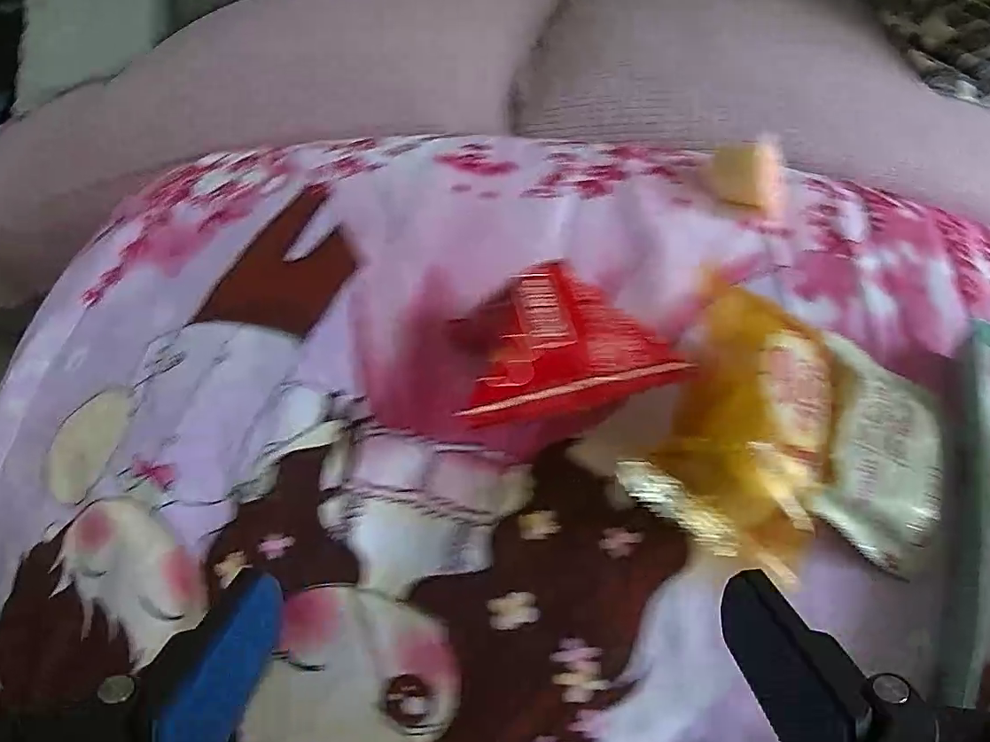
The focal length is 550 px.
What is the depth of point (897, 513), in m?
0.153
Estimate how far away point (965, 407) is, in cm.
17.1
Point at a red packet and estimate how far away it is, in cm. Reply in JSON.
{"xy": [567, 354], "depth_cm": 17.2}
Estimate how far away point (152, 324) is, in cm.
24.9
